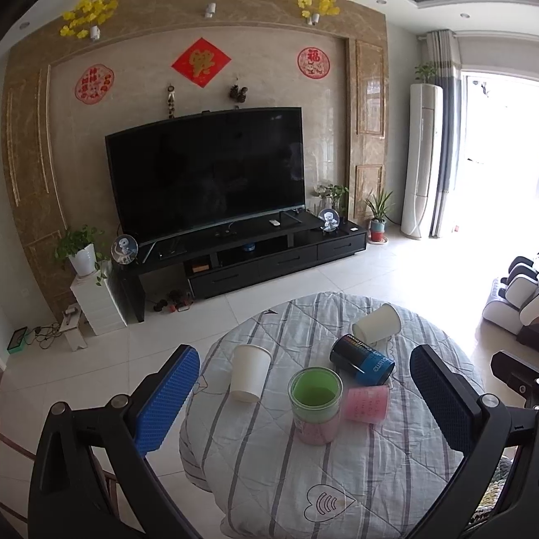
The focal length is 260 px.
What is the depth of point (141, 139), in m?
1.229
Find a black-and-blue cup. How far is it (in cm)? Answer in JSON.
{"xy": [362, 360], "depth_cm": 41.6}
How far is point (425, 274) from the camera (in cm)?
204.3
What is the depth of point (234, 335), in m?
0.546
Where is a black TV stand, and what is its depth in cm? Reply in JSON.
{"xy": [242, 257], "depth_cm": 184.7}
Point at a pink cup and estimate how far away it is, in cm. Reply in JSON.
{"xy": [367, 403], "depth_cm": 34.7}
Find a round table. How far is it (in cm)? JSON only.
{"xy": [350, 489], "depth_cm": 26.3}
